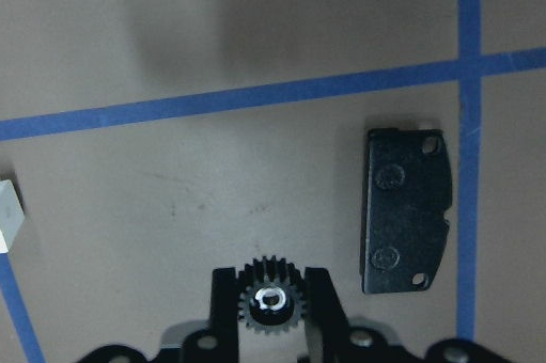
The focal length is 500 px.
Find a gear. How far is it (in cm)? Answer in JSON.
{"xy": [273, 305], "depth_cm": 15.4}
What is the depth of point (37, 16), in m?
0.217
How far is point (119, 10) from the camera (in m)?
0.216
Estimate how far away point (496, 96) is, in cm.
23.0
